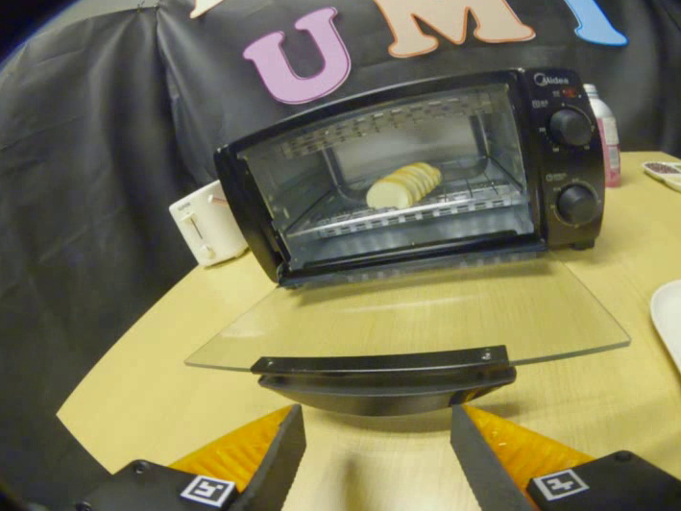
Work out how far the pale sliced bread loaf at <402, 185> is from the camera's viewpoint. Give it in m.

0.28 m.

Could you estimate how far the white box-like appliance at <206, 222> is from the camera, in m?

0.53 m.

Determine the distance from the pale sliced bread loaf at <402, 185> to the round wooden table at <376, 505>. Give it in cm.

28 cm.

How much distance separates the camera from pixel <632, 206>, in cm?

30 cm.

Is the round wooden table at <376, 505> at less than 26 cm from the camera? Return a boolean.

True

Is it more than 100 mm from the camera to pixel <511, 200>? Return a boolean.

True

